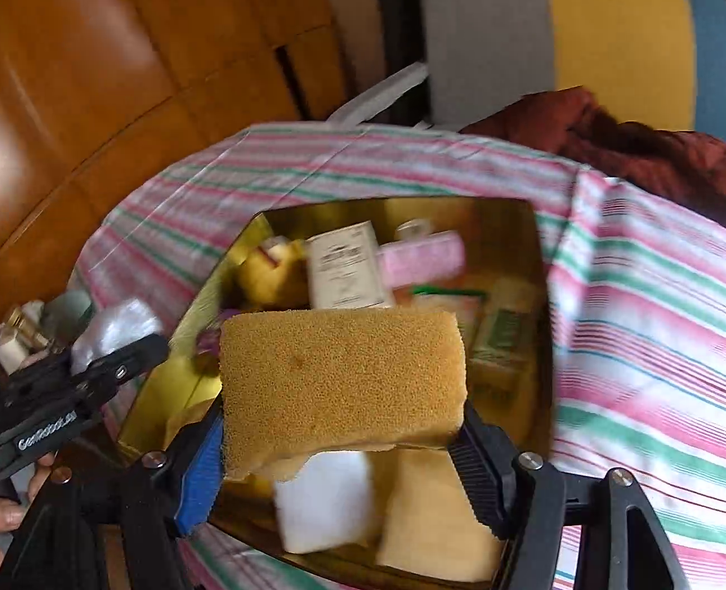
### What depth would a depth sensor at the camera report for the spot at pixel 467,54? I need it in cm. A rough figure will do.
74 cm

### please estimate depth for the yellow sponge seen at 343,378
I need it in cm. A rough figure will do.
10 cm

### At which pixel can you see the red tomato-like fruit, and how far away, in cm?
I can't answer that: there isn't a red tomato-like fruit in the photo.

